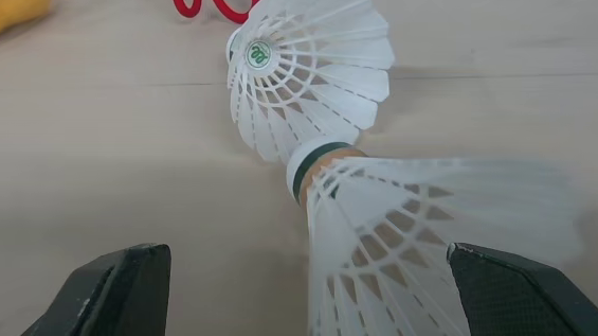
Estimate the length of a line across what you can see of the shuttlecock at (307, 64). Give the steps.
True size ≈ 6.6 cm
Edge pixels: (230, 88), (387, 41)
Size in pixels = √((387 − 230)² + (88 − 41)²) = 164 px
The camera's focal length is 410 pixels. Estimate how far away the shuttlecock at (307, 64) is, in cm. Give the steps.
Distance from the camera = focal length × true size ÷ size in pixels = 410 × 6.6 ÷ 164 = 16.5 cm
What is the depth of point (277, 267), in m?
0.13
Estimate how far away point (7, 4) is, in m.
0.27
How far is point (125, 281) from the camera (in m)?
0.07
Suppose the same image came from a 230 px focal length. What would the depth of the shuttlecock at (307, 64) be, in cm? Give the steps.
Distance from the camera = focal length × true size ÷ size in pixels = 230 × 6.6 ÷ 164 = 9.3 cm
